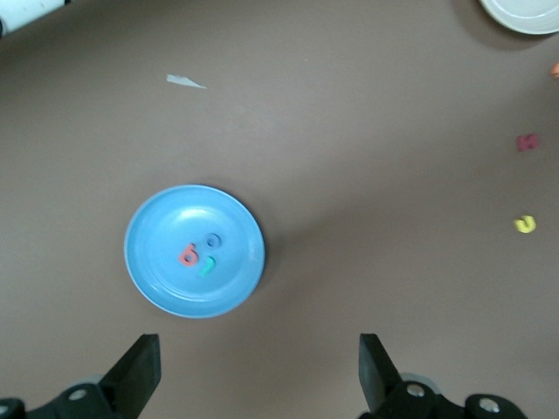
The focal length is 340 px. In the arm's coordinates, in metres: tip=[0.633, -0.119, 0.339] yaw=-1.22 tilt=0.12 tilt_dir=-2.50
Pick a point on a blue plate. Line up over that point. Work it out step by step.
Blue plate: at (195, 253)
Spot straight below the gripper: (267, 209)
Gap right in the image: about -0.108 m
Gap up in the image: about -0.062 m
Image right, in the arm's axes = (cos(yaw), sin(yaw)) = (cos(-1.22), sin(-1.22)) = (0.344, -0.939)
Image up, in the arm's axes = (-sin(yaw), cos(yaw)) = (0.939, 0.344)
Move = gap right * image right + gap up * image up = -0.108 * (0.344, -0.939) + (-0.062) * (0.939, 0.344) = (-0.095, 0.080) m
Goal = tip + move = (0.633, -0.119) + (-0.095, 0.080) = (0.538, -0.039) m
Distance to move = sqrt((-0.095)^2 + 0.080^2) = 0.124 m
Lined up already (within 0.02 m)? 0.124 >= 0.02, so no
